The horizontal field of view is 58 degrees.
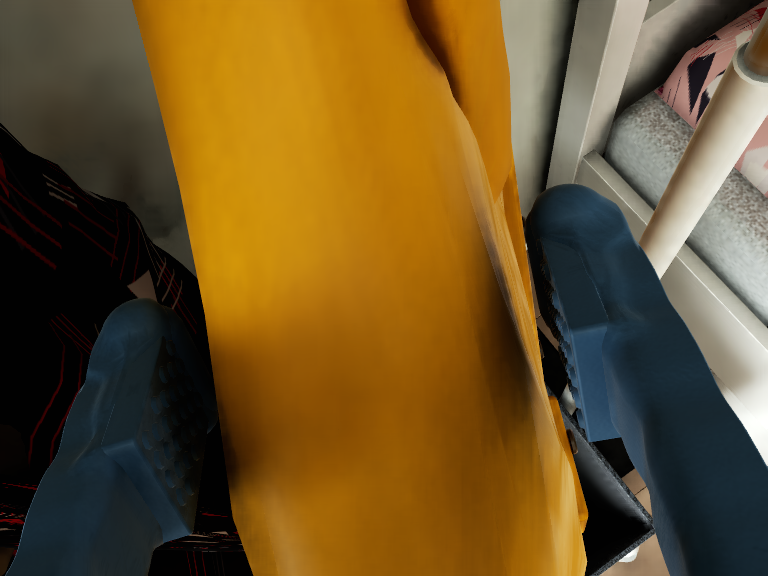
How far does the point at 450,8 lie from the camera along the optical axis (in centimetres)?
11.3

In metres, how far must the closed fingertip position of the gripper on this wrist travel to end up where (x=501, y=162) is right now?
0.075

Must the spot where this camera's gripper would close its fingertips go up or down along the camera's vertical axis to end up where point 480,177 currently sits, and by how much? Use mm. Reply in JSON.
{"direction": "up", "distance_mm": 28}

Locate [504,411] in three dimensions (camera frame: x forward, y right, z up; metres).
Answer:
(0.110, 0.019, -0.019)

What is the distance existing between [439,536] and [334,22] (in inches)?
3.06

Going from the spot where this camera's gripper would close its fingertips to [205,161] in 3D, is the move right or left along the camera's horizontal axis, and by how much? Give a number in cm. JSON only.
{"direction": "left", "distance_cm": 2.3}

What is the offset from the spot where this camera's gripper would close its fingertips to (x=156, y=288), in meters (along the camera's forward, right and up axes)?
(0.314, -0.142, 0.004)

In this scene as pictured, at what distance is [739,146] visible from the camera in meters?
0.332

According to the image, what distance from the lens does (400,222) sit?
106mm

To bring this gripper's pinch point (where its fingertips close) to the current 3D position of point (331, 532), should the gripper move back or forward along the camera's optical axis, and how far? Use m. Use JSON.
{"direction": "back", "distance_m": 0.033}

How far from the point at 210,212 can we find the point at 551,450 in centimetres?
7.1

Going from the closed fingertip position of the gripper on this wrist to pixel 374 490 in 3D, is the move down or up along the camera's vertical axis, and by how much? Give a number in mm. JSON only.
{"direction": "down", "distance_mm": 25}

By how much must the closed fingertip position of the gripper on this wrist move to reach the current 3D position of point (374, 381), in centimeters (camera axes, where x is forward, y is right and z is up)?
(-3.3, 0.3, -0.9)

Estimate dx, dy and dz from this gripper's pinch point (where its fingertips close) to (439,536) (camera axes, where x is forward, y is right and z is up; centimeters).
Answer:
(-3.4, 1.2, -3.2)

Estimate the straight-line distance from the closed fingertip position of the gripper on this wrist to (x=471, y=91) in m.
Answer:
0.049

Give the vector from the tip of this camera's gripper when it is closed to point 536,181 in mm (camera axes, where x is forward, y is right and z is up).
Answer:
(1123, 279, 196)

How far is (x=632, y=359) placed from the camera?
9.0 cm

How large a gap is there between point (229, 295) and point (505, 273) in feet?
0.234

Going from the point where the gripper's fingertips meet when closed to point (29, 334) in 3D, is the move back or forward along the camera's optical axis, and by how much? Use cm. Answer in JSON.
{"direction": "forward", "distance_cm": 14.3}

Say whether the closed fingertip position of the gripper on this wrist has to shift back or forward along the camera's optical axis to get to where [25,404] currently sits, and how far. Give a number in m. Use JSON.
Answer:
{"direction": "forward", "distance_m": 0.141}
